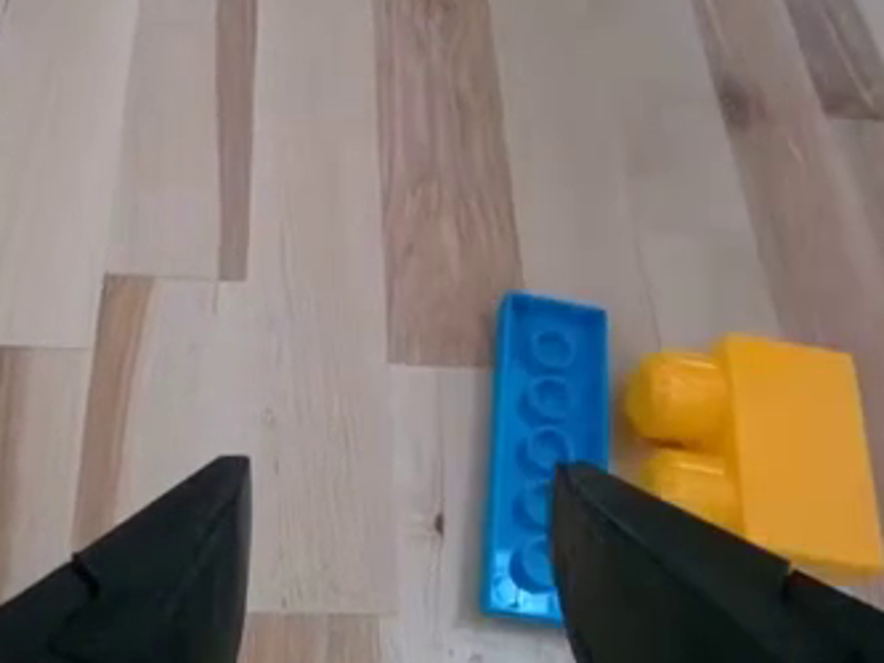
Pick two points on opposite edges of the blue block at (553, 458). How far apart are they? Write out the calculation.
Physical size ≈ 3.3 cm
Endpoints: (492, 454), (603, 462)
Size in the image = √((603 - 492)² + (462 - 454)²) = 111 px
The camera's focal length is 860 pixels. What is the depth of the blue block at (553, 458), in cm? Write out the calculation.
Depth = focal length · physical size / size in the image = 860 · 3.3 / 111 = 25.6 cm
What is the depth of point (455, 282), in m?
0.279
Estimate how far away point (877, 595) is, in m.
0.249
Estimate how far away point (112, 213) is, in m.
0.276
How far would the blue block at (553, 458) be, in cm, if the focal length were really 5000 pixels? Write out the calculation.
Depth = focal length · physical size / size in the image = 5000 · 3.3 / 111 = 148.6 cm
